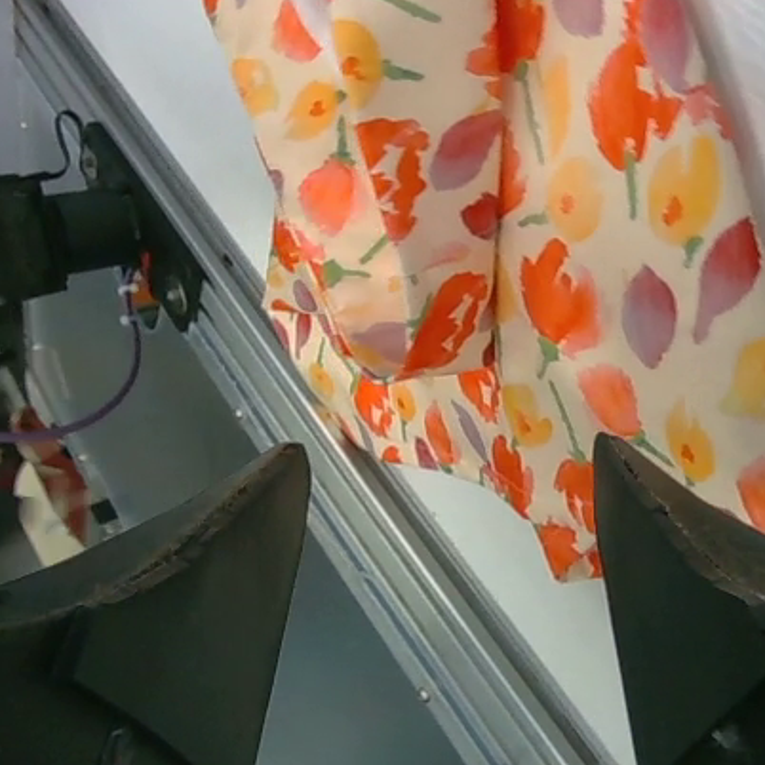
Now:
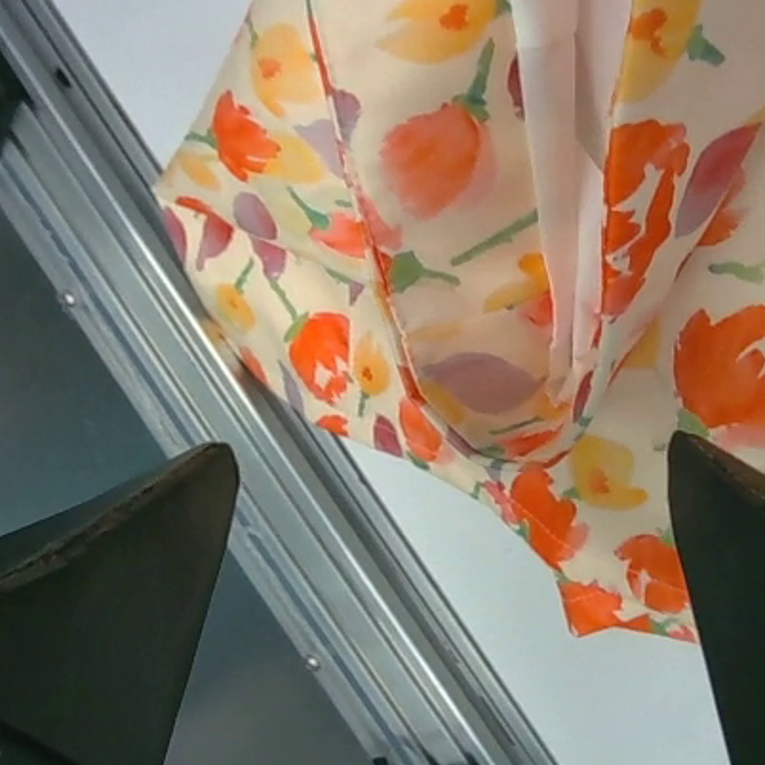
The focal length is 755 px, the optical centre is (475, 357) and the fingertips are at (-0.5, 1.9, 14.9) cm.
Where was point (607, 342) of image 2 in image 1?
[403, 263]
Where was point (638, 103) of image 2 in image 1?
[363, 110]
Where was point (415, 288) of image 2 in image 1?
[341, 283]
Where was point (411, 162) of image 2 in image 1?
[316, 201]
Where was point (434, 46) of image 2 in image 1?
[310, 128]
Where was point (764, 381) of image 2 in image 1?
[575, 295]
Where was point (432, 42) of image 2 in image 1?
[309, 126]
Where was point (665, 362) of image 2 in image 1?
[521, 306]
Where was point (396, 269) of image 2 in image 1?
[326, 272]
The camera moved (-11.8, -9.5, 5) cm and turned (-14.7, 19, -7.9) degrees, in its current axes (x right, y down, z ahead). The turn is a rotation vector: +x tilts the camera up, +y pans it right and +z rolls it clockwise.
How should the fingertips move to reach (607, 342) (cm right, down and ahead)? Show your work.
Match in image 1: (403, 263)
Lens distortion: small
Corrected for the turn = (403, 263) rotated by (14.7, -19, 7.9) degrees = (147, 4)
Disparity in x = 147 − 607 = -460 px
Pixels from centre = 147 − 475 = -328 px
Depth = (focal length × move right − pixels from centre × move ahead) ÷ disparity = (755 × (-11.8) − (-328) × 5) ÷ (-460) = (-8909 − (-1640)) ÷ (-460) = -7269 ÷ (-460) = 15.8 cm
Right of the camera = (x − centre x) × depth ÷ focal length = (607 − 475) × 15.8 ÷ 755 = 2.8 cm
Down from the camera = (y − centre y) × depth ÷ focal length = (342 − 357) × 15.8 ÷ 755 = -0.3 cm
Offset = (right, down, depth) − fingertips = (2.8, -0.3, 15.8) − (-0.5, 1.9, 14.9) = (3.3, -2.2, 0.9) cm
Between the fingers? no
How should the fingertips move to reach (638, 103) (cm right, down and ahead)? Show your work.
Match in image 1: (363, 110)
Lens distortion: small
Corrected for the turn = (363, 110) rotated by (14.7, -19, 7.9) degrees = (107, -215)
Disparity in x = 107 − 638 = -531 px
Pixels from centre = 107 − 475 = -368 px
Depth = (focal length × move right − pixels from centre × move ahead) ÷ disparity = (755 × (-11.8) − (-368) × 5) ÷ (-531) = (-8909 − (-1840)) ÷ (-531) = -7069 ÷ (-531) = 13.3 cm
Right of the camera = (x − centre x) × depth ÷ focal length = (638 − 475) × 13.3 ÷ 755 = 2.9 cm
Down from the camera = (y − centre y) × depth ÷ focal length = (103 − 357) × 13.3 ÷ 755 = -4.5 cm
Offset = (right, down, depth) − fingertips = (2.9, -4.5, 13.3) − (-0.5, 1.9, 14.9) = (3.4, -6.4, -1.6) cm
Between the fingers? no
